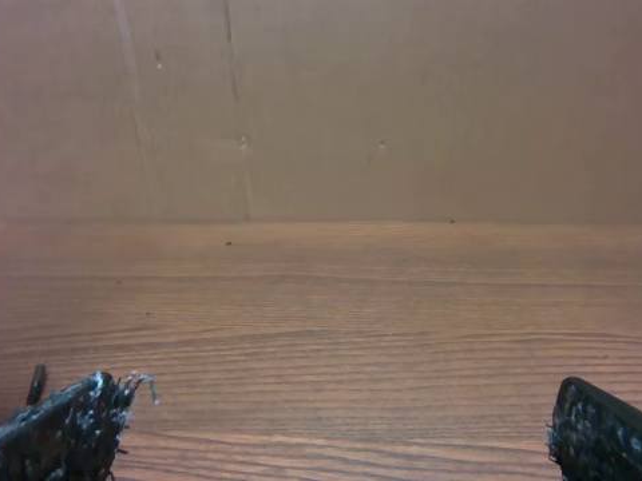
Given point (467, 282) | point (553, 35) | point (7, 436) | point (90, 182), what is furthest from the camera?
point (90, 182)

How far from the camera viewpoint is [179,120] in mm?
607

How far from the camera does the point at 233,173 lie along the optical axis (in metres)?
0.630

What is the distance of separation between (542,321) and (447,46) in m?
0.348

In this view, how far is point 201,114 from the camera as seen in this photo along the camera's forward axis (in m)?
0.599

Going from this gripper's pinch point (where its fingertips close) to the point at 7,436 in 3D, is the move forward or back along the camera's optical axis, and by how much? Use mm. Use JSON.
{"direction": "back", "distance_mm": 29}

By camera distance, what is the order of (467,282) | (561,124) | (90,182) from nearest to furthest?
(467,282) < (561,124) < (90,182)

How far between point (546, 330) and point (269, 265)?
0.309 meters

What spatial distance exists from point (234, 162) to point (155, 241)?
0.153m

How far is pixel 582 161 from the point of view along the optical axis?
1.864ft

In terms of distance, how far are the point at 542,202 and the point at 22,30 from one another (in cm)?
73.4

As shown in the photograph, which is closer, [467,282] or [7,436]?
[7,436]

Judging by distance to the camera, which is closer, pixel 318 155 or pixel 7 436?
pixel 7 436

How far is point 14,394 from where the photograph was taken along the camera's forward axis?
14.12 inches

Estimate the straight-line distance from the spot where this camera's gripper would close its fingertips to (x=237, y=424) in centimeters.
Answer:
25.3

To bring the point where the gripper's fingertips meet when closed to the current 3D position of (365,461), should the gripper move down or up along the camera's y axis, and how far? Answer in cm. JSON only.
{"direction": "down", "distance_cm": 11.2}

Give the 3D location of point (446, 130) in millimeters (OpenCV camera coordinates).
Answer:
(168, -148, 572)

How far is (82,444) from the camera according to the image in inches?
3.21

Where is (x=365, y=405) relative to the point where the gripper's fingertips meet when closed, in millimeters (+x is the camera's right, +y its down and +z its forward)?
(29, 90, 231)

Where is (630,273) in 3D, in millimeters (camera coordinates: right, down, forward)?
(352, 37, 470)

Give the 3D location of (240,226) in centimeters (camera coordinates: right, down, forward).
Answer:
(-11.6, -2.1, 63.9)

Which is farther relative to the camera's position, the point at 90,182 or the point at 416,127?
the point at 90,182

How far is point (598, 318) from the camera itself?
1.314ft

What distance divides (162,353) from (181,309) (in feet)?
0.218

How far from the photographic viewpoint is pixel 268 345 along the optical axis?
1.297 ft

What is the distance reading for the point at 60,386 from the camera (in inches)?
14.34
